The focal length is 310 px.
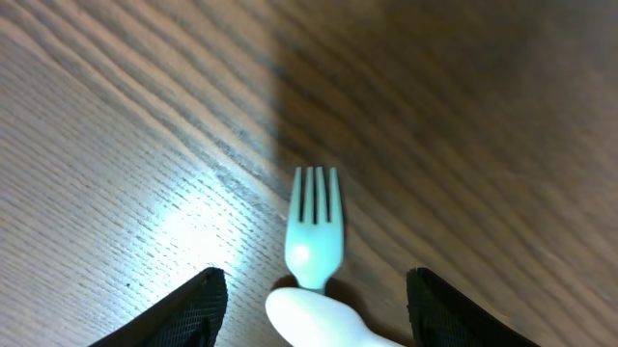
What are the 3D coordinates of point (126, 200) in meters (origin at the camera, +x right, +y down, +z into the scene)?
(-0.085, 0.012, 0.143)

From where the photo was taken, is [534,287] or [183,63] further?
[534,287]

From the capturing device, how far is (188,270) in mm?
153

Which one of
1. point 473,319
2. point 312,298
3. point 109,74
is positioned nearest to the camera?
point 473,319

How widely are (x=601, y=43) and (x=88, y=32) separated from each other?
0.706 ft

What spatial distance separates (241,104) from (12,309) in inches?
6.11

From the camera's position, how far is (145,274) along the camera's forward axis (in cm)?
15.3

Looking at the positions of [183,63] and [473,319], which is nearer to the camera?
[473,319]

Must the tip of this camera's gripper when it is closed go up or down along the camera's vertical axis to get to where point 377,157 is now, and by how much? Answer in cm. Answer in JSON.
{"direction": "up", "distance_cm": 4.1}

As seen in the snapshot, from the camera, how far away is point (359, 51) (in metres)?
0.131

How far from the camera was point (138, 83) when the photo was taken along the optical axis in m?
0.130

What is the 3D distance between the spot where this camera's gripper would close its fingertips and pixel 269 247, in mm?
60

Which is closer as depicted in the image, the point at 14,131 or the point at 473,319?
the point at 473,319

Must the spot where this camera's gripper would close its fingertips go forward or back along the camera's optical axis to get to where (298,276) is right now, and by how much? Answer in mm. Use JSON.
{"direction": "forward", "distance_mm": 51}

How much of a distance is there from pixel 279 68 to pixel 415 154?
0.071 m

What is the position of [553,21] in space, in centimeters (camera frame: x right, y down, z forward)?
(10.2, -6.5, 13.1)

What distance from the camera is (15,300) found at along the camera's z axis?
0.503 feet

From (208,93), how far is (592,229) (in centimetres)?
19.8

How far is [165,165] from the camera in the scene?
13.9cm

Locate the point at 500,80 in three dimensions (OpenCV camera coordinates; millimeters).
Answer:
(83, -41, 136)

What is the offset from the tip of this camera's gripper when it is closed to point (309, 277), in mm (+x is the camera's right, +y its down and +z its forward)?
(0, 14, 50)

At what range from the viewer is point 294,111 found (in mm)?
136

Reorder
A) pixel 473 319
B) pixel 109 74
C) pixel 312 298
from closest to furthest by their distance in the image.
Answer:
pixel 473 319 < pixel 109 74 < pixel 312 298

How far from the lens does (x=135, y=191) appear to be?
14.2 centimetres

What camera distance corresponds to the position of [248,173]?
142 mm

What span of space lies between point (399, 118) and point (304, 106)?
4.2 centimetres

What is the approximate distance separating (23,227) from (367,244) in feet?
0.530
